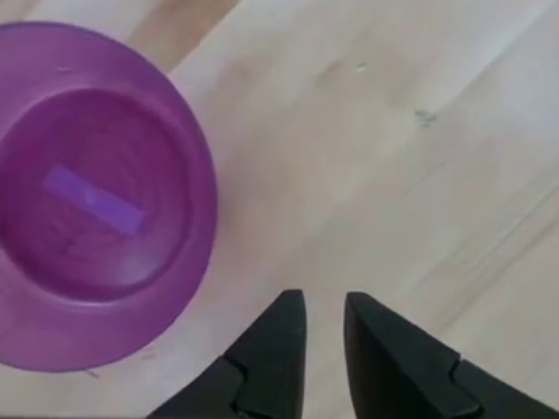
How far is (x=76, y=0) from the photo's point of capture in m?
0.225

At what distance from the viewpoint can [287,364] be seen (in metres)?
0.071

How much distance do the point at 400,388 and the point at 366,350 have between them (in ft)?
0.050

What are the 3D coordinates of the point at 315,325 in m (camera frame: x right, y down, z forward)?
(0.016, 0.052, 0.226)

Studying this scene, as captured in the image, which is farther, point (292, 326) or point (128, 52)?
point (128, 52)

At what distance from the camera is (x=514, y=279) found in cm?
22.1

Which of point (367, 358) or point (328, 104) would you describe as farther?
point (328, 104)

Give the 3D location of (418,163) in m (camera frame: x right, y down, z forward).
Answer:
(0.060, -0.020, 0.221)

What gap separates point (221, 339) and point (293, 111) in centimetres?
10.6

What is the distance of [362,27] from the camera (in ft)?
0.723

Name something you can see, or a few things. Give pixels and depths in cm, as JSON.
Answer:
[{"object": "translucent purple bowl", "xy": [43, 196], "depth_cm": 22.8}]

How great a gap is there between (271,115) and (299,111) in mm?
12

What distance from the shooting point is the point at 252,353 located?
0.074 meters

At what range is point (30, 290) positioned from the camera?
22.9cm

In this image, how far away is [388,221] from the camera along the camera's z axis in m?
0.223

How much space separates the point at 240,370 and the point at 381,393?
24 mm

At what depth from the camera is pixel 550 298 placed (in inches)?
8.69
